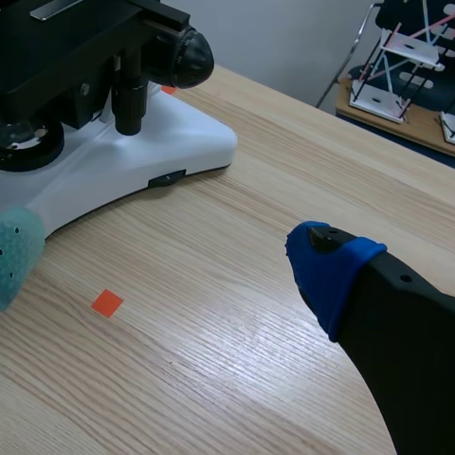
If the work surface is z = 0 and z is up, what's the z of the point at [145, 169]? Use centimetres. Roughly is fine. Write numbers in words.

four centimetres

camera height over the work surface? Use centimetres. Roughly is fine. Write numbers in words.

twenty-nine centimetres

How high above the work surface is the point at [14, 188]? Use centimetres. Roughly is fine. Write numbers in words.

seven centimetres

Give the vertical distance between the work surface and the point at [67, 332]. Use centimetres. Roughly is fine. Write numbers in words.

zero centimetres

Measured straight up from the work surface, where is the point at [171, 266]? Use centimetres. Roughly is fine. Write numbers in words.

zero centimetres

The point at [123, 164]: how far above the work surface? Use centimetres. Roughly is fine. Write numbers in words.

five centimetres

